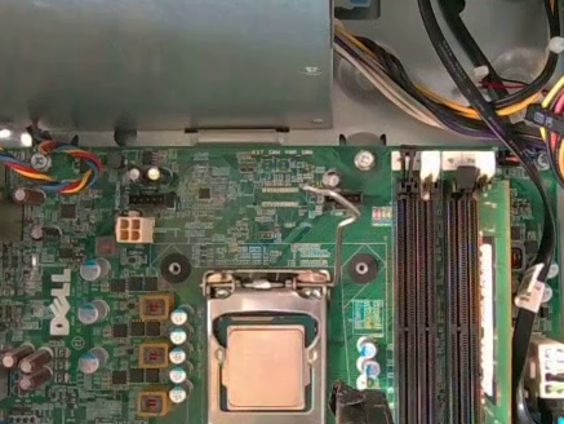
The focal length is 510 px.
Q1. Is it the spot at (493, 277) or the spot at (314, 61) that's farther from the camera?
A1. The spot at (493, 277).

Q2. What's the depth of the spot at (555, 247) in this frame, in centimeters?
A2. 19.5 centimeters.

Q3. What depth does the camera see the spot at (314, 225) at, in centimeters?
A3. 20.7 centimeters.

